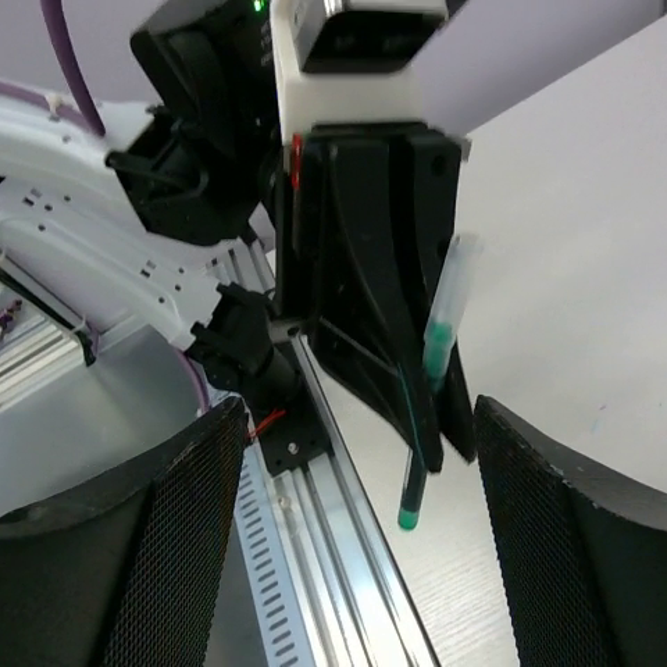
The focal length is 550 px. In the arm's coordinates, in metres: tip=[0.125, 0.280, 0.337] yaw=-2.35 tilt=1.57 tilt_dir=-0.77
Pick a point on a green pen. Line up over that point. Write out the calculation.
Green pen: at (448, 306)
Spot straight below the gripper: (532, 640)
Gap right in the picture ~ 0.026 m, ignoring height (the point only appears left of the landing spot because of the viewpoint)
Gap up in the picture ~ 0.044 m
Picture right, in the arm's axes = (cos(yaw), sin(yaw)) = (cos(-2.35), sin(-2.35)) = (-0.703, -0.711)
Picture up, in the arm's axes = (-sin(yaw), cos(yaw)) = (0.711, -0.703)
Move = gap right * picture right + gap up * picture up = 0.026 * (-0.703, -0.711) + 0.044 * (0.711, -0.703) = (0.013, -0.049) m
Target = tip + move = (0.125, 0.280) + (0.013, -0.049) = (0.138, 0.231) m
Length of the move = sqrt(0.013**2 + (-0.049)**2) = 0.051 m
Lined up to begin with (within 0.02 m)? 0.051 >= 0.02, so no
